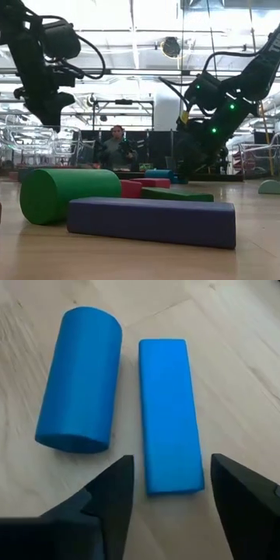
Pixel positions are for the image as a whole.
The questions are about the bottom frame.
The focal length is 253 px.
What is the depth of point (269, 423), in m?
0.132
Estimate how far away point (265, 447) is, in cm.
12.8
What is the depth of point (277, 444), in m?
0.129
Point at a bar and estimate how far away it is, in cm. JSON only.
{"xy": [170, 414], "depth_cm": 11.3}
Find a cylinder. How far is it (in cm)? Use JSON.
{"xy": [79, 378], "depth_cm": 10.2}
